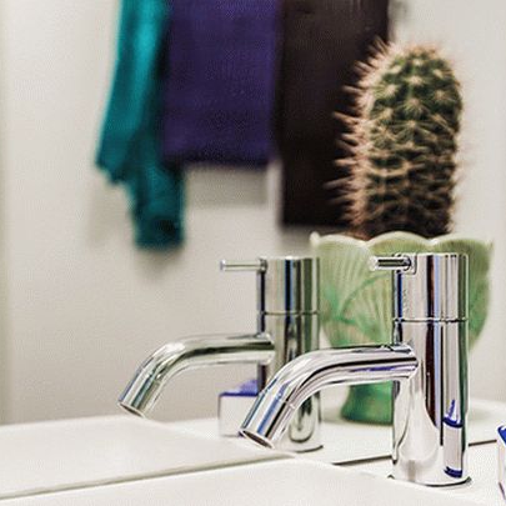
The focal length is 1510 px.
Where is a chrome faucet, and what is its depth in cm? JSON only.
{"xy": [401, 364], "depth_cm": 93.0}
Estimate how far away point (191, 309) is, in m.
1.058
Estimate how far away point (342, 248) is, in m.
1.118
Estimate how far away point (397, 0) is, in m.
1.178
